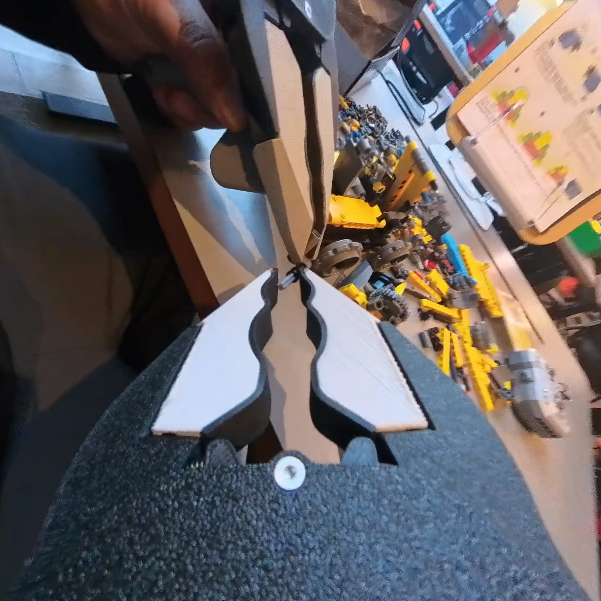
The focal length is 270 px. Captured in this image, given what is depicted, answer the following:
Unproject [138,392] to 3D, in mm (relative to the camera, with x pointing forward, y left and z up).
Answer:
(70, 43, -24)

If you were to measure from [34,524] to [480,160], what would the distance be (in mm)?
691

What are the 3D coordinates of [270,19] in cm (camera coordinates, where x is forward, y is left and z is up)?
(10.8, 1.2, 11.2)

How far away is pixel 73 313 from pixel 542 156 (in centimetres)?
72.8

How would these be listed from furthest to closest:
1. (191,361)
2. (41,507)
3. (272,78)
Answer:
(41,507), (272,78), (191,361)

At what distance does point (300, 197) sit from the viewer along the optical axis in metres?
0.136

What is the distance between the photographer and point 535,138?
0.493m

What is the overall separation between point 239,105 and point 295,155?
0.034 meters

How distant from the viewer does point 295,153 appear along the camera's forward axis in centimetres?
12.7

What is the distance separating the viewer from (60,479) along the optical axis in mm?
153

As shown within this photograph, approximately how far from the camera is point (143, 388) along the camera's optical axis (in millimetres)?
71

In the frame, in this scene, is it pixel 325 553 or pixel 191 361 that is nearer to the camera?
pixel 325 553

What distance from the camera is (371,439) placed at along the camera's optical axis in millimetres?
63

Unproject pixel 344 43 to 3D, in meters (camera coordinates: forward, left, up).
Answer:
(0.355, -0.057, 0.335)

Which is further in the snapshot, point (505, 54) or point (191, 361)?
point (505, 54)

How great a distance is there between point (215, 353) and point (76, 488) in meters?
0.041

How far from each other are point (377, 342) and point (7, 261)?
24.7cm

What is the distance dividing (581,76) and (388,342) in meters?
0.683

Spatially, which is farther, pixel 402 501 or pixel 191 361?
pixel 191 361

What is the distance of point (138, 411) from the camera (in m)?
0.065

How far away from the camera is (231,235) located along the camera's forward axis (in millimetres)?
183

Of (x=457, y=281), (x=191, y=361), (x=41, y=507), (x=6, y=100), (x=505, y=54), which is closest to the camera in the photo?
(x=191, y=361)

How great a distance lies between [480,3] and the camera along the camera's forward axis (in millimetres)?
2008
